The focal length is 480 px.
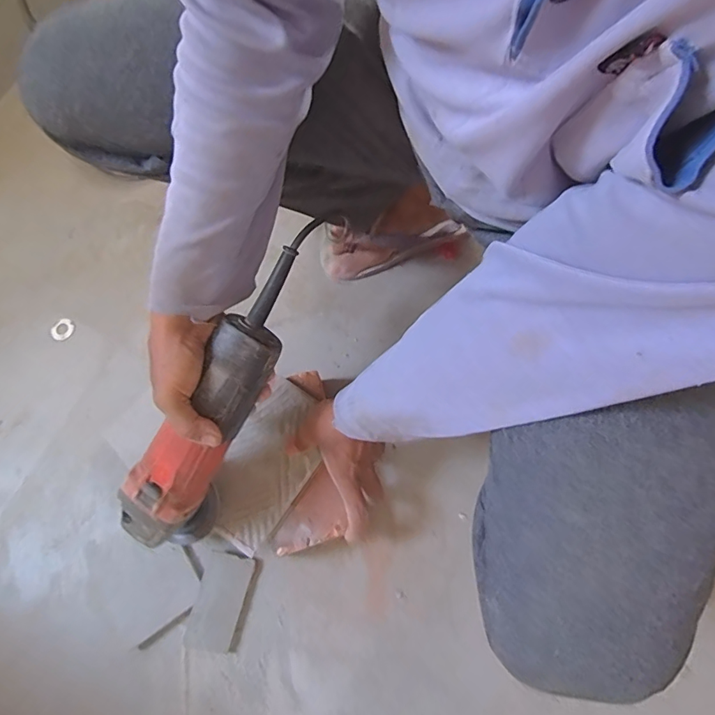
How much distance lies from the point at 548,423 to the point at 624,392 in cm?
6.1

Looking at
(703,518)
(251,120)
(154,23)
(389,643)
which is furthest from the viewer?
(389,643)

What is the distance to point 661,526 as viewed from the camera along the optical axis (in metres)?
0.250

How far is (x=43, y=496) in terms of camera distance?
556 millimetres

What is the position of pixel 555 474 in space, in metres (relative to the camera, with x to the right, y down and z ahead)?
(0.116, 0.068, 0.277)

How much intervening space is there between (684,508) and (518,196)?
19.4 centimetres

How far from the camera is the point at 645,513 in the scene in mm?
253

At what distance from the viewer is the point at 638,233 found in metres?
0.186

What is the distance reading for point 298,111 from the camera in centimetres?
34.9

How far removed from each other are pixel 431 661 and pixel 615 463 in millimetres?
347

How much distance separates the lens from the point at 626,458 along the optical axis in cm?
26.3

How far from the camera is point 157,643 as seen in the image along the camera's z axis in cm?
50.0

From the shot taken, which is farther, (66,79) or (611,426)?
(66,79)

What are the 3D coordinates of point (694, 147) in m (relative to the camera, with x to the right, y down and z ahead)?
(0.114, -0.071, 0.160)

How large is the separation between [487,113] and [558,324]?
0.368ft

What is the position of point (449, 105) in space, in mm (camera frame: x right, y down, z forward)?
(53, -144, 271)

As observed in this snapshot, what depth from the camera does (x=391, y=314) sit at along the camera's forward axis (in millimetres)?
624

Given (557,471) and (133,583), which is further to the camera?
(133,583)

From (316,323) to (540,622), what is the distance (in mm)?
455

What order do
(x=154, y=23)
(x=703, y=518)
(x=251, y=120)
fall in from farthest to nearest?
(x=154, y=23), (x=251, y=120), (x=703, y=518)

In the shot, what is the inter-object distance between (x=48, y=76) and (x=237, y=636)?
21.08 inches

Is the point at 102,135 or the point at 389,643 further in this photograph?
the point at 389,643

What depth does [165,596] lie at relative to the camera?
513mm
